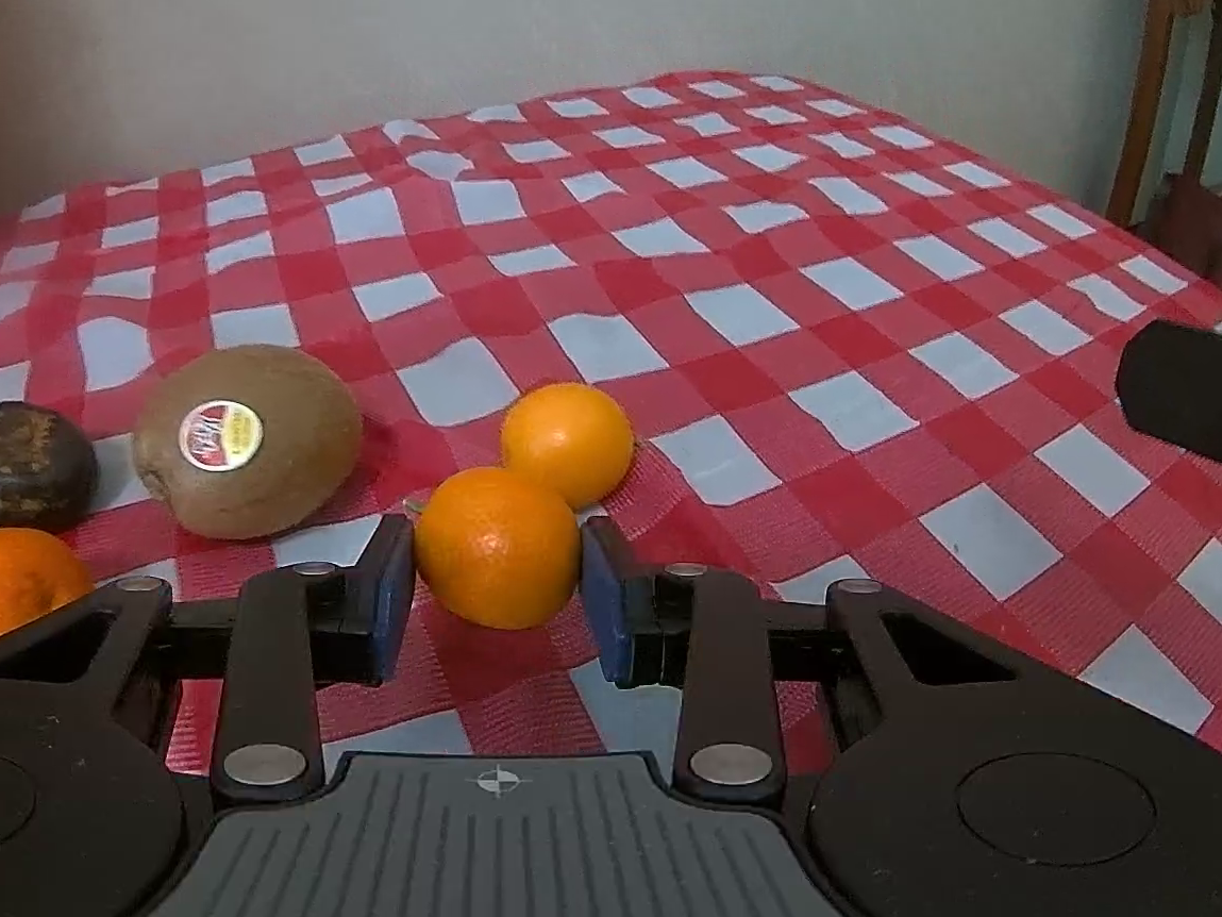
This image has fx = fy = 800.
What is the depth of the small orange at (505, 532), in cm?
14.6
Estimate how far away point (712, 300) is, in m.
0.285
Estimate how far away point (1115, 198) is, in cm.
70.6
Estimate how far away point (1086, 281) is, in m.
0.285
